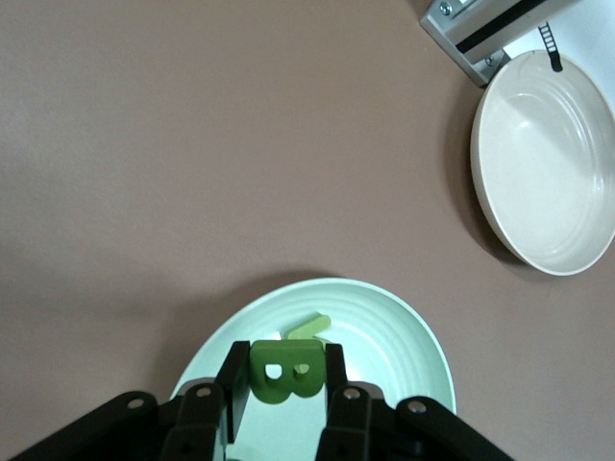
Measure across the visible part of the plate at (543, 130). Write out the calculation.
True span ≈ 19.4 cm
Edge pixels: (542, 52), (542, 270)
Span in pixels = 270 − 52 = 218 px
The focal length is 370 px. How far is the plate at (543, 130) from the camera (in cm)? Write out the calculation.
Distance = focal length × true span / span in pixels = 370 × 19.4 / 218 = 32.9 cm
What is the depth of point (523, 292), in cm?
34.0
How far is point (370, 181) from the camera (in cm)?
28.0
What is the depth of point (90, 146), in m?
0.208
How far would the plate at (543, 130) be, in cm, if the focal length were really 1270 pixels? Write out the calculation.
Distance = focal length × true span / span in pixels = 1270 × 19.4 / 218 = 113.0 cm
